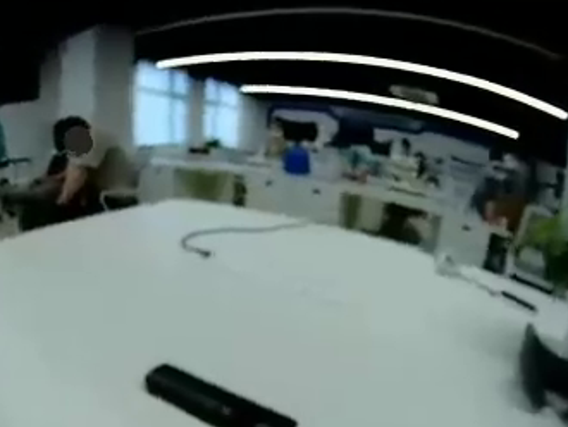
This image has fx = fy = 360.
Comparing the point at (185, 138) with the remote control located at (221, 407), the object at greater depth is the point at (185, 138).
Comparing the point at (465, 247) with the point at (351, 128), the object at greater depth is the point at (351, 128).
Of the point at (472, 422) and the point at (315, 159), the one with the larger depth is the point at (315, 159).
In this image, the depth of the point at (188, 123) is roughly 5.17 meters.
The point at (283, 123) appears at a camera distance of 5.55 meters.
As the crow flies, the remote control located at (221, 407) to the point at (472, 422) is 0.28 meters.
